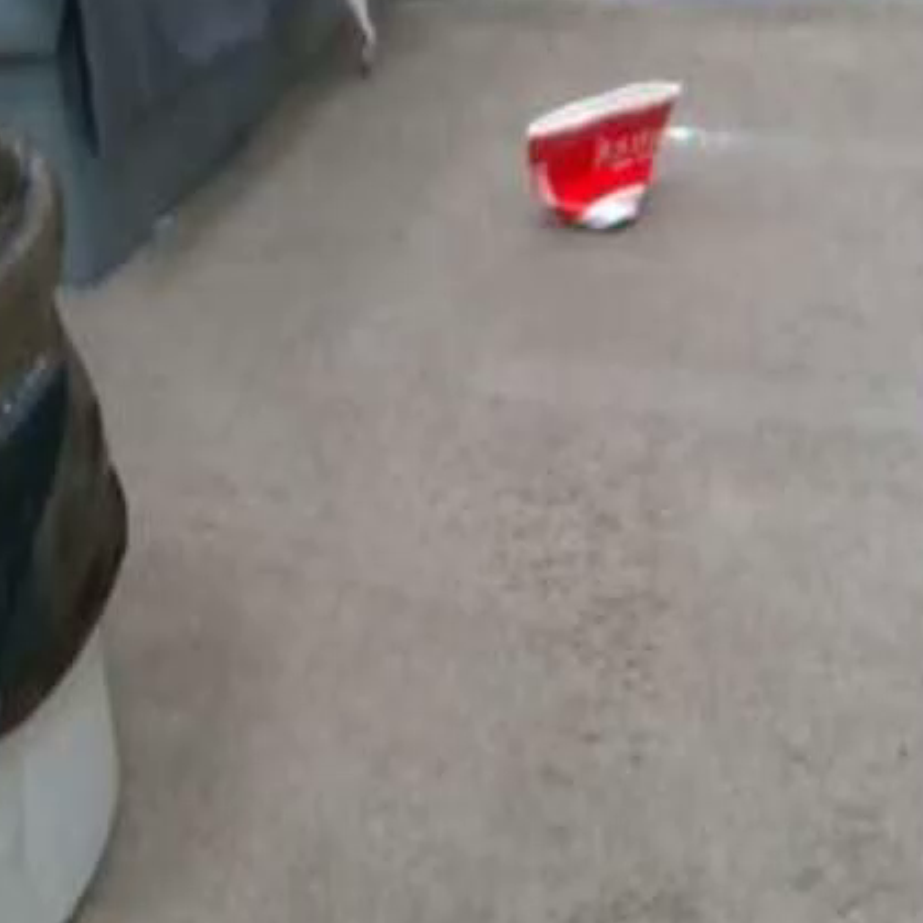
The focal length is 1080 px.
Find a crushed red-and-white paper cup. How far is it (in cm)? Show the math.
Position in the image: (590, 148)
Endpoints: (532, 123), (653, 164)
Size in the image = √((653 - 532)² + (164 - 123)²) = 128 px
Physical size ≈ 11.7 cm
Depth = focal length · physical size / size in the image = 1080 · 11.7 / 128 = 98.7 cm
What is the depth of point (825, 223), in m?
0.938
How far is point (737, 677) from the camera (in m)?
0.563
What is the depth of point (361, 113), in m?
1.248
